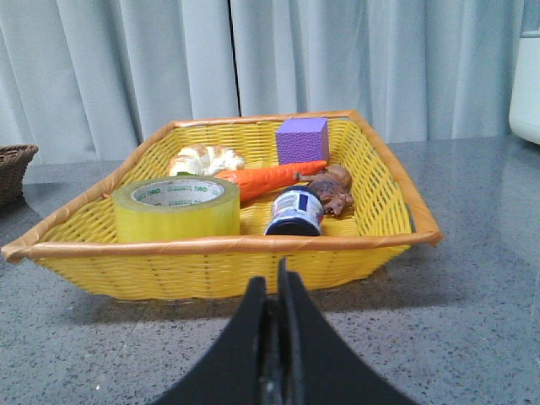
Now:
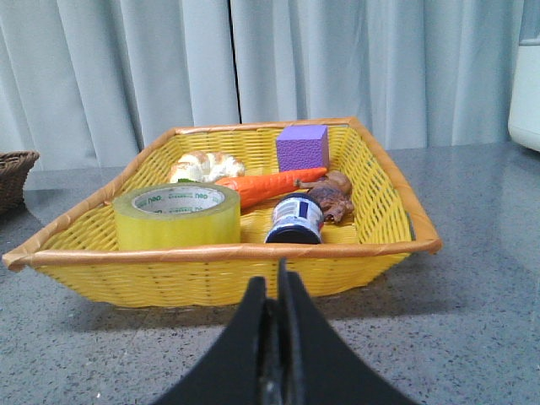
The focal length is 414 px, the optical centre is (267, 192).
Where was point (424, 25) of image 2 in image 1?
[425, 18]
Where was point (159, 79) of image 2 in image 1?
[159, 73]
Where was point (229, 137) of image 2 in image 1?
[228, 130]
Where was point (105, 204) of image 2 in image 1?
[104, 197]
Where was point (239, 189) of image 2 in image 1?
[238, 182]
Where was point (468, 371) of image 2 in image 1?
[468, 363]
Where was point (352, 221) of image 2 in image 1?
[352, 214]
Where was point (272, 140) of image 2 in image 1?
[271, 133]
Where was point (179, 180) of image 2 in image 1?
[178, 173]
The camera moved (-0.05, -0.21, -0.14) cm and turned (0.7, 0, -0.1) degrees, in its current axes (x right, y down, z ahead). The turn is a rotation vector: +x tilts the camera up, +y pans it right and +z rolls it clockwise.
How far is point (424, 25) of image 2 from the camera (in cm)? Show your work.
Same point in image 1: (425, 18)
Lens distortion: small
Without the rotation = (425, 18) rotated by (-0.7, 0, 0.1) degrees = (425, 24)
Disparity in x = 425 − 424 = 1 px, too small to triangulate
Depth by eye ≈ 69.5 cm
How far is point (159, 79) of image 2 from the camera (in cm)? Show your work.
Same point in image 1: (159, 73)
Lens distortion: small
Without the rotation = (159, 73) rotated by (-0.7, 0, 0.1) degrees = (160, 78)
Disparity in x = 160 − 159 = 1 px, too small to triangulate
Depth by eye ≈ 75.4 cm
